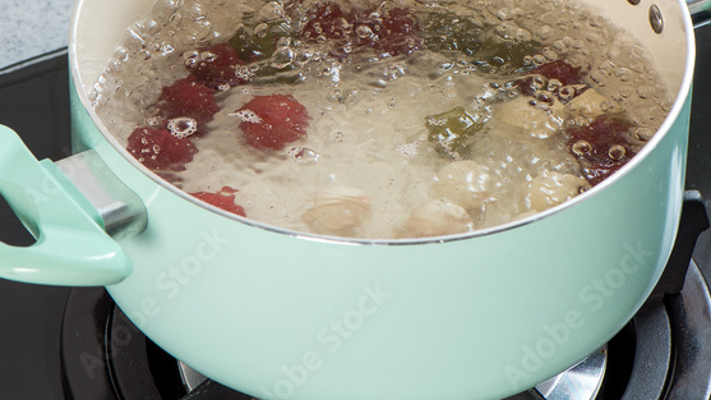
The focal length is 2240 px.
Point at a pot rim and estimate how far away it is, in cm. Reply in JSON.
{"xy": [383, 242], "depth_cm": 70.3}
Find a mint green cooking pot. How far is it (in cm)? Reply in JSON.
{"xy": [386, 285], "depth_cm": 71.3}
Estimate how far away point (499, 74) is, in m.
0.849
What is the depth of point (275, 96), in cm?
83.4
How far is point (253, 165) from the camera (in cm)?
79.3
